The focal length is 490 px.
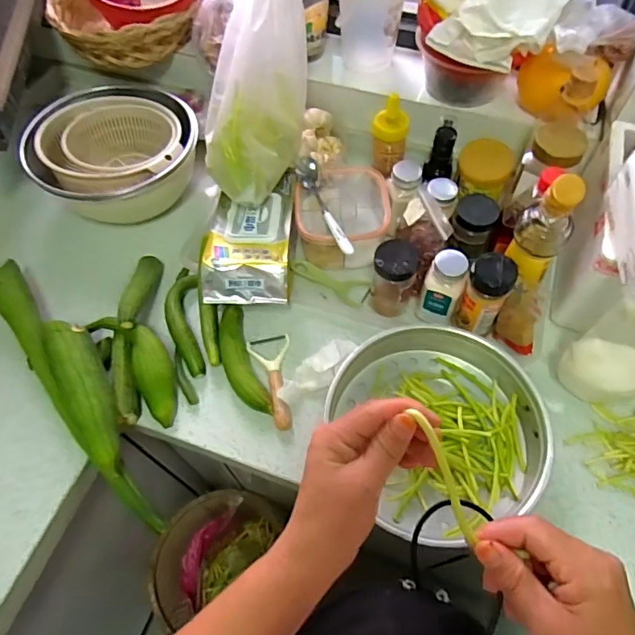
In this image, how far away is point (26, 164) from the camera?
716mm

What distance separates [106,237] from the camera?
0.81 metres

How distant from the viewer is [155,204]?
823mm

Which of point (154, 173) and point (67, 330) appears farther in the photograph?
point (154, 173)

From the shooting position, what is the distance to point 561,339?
0.68m

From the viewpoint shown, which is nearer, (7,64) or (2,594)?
(2,594)

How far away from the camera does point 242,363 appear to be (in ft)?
2.16

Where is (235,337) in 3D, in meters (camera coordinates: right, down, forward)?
(-0.110, 0.028, 0.665)

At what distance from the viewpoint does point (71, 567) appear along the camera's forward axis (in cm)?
70.2

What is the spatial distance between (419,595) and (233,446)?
28.2cm

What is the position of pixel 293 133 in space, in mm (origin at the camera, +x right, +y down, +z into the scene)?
(-34, -265, 707)

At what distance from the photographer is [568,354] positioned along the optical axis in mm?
632

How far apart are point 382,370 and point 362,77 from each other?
0.53 m

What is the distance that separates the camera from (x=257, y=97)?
63.2 cm

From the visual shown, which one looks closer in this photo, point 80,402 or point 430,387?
point 80,402

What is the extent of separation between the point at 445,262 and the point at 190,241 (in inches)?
15.22

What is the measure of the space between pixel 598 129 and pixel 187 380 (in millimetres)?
721

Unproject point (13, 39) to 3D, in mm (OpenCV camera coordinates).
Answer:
(-483, -441, 779)

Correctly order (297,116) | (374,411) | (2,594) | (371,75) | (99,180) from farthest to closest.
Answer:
1. (371,75)
2. (99,180)
3. (297,116)
4. (2,594)
5. (374,411)

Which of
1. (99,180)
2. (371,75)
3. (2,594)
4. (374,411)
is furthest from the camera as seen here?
(371,75)

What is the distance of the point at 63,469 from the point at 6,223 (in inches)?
17.85

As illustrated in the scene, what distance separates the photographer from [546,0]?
63.0 cm

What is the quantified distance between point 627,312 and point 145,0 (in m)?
0.89
